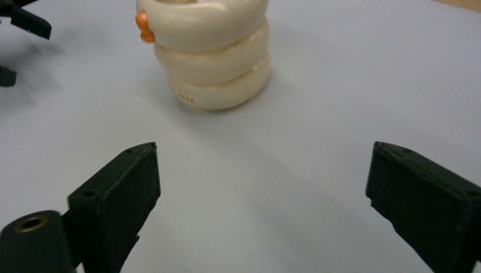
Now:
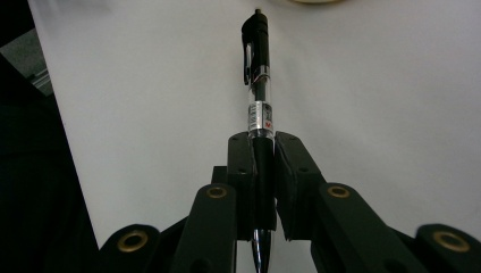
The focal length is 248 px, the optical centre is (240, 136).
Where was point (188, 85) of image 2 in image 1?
hidden
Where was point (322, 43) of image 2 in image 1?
[228, 143]
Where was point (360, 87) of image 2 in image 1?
[260, 178]
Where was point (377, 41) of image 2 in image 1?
[269, 137]
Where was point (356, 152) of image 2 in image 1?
[263, 240]
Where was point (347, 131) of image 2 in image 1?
[254, 221]
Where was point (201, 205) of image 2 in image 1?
on the gripper
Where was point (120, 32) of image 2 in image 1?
[43, 148]
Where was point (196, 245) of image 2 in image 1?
on the gripper
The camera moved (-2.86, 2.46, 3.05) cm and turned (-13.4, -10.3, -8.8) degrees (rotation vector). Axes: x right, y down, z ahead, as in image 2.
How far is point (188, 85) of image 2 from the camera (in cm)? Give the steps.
In image 1: hidden, so can't triangulate
Depth by eye: about 18.6 cm
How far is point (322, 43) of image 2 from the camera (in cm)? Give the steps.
In image 1: (228, 143)
Lens distortion: small
Corrected for the turn = (228, 143) rotated by (13.4, 10.3, 8.8) degrees = (277, 86)
Shift in x = 277 - 322 = -45 px
Pixels from centre = 277 - 240 = 37 px
Depth = (focal length * move right - pixels from centre * move ahead) / shift = (248 * (-2.86) - 37 * 3.05) / (-45) = (-709.28 - 112.85) / (-45) = -822.13 / (-45) = 18.3 cm
